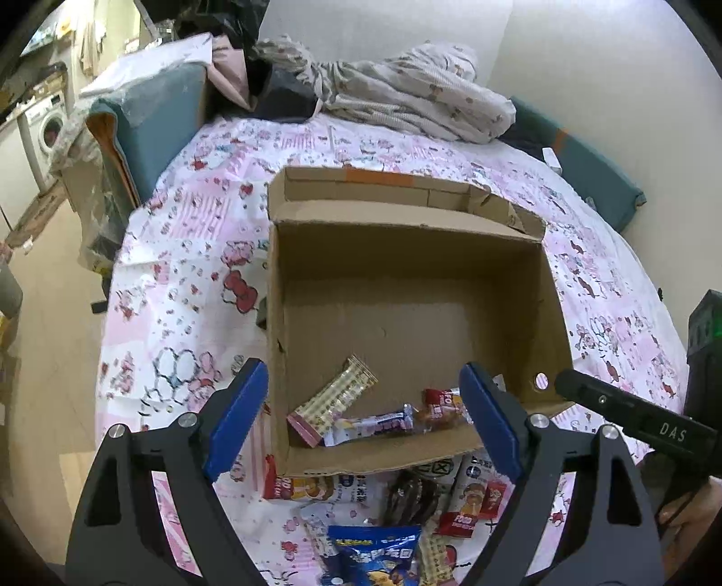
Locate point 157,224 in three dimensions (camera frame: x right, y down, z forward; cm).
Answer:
(-32.8, -10.3, 34.7)

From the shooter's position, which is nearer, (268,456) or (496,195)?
(268,456)

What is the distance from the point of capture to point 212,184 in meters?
0.400

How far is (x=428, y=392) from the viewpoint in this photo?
272 mm

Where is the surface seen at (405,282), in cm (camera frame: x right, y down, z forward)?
(5.0, -0.7, 32.1)

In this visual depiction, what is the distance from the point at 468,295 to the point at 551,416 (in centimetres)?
18.3

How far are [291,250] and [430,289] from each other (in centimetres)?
17.2

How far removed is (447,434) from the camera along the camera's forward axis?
22.7cm

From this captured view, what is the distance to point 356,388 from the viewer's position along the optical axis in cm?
25.6

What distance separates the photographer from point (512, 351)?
1.009ft

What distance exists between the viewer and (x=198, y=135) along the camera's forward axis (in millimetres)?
574

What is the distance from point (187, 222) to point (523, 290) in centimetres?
48.6

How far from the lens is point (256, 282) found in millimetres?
328

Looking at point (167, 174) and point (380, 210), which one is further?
point (167, 174)

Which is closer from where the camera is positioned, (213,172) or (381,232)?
(381,232)

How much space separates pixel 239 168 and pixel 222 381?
385mm

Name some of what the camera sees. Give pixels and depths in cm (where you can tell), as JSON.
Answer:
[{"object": "cardboard box", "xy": [409, 217]}, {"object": "checkered wafer pack", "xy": [332, 401], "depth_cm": 24.1}, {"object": "purple-ended bar", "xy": [370, 426], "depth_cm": 24.0}]

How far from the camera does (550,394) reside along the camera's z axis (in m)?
0.240
